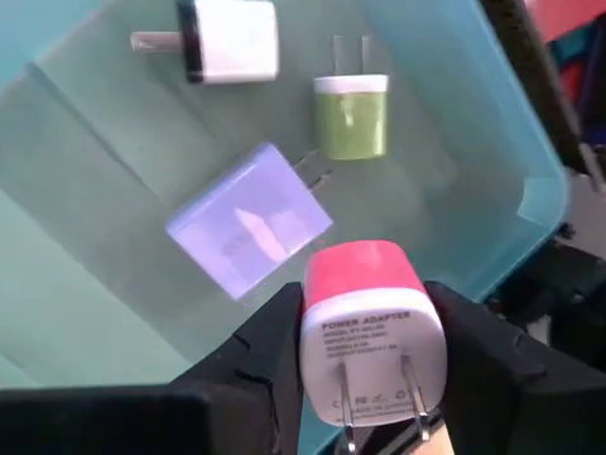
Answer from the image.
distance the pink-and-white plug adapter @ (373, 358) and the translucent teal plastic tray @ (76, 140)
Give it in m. 0.155 m
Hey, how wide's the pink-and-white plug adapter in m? 0.028 m
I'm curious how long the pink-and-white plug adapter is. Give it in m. 0.042 m
